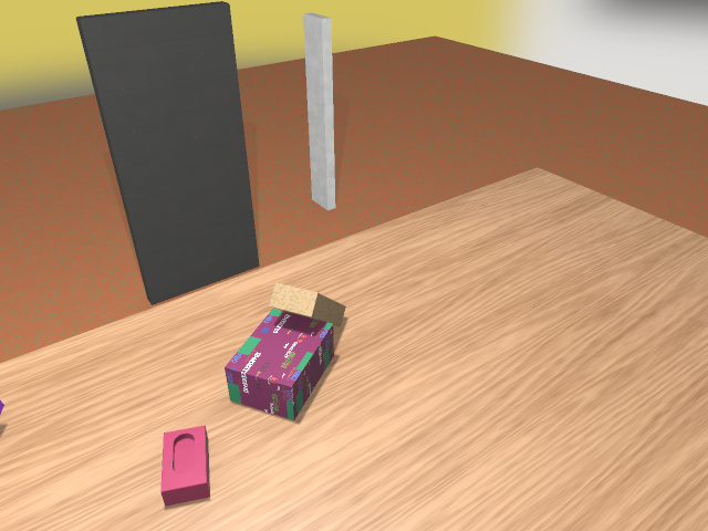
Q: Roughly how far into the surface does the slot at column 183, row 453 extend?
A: 0.6 cm
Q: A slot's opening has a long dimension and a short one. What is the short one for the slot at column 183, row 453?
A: 1.9 cm
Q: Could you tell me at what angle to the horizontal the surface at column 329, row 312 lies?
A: 90°
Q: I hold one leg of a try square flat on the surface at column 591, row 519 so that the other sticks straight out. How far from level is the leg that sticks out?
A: 90°
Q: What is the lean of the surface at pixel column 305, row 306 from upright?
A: 44°
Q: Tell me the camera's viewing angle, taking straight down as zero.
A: 56°
